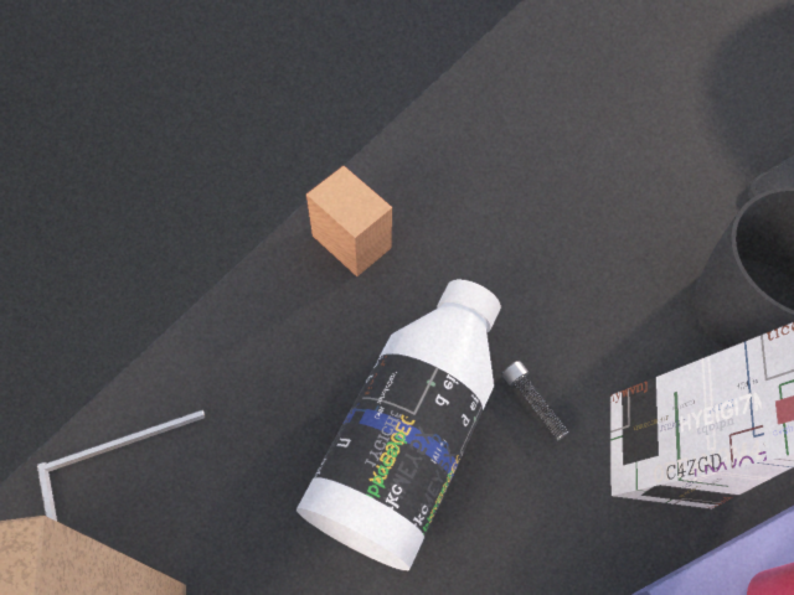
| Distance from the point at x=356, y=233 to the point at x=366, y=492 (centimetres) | 13.9 |
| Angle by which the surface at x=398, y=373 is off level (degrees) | 26 |
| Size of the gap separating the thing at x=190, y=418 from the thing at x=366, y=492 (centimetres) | 7.4 |
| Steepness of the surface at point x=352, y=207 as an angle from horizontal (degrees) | 0 |
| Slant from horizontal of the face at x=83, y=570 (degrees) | 90 |
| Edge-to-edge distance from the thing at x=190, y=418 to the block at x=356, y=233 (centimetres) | 11.2 |
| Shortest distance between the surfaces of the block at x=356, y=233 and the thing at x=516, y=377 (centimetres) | 9.8 |
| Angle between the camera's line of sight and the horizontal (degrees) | 63 |
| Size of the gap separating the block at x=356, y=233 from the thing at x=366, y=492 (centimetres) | 4.9 |
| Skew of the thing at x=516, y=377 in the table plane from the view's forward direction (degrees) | 36 |
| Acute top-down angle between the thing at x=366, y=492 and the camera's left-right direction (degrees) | 64 |
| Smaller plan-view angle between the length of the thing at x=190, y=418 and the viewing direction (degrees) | 67 |
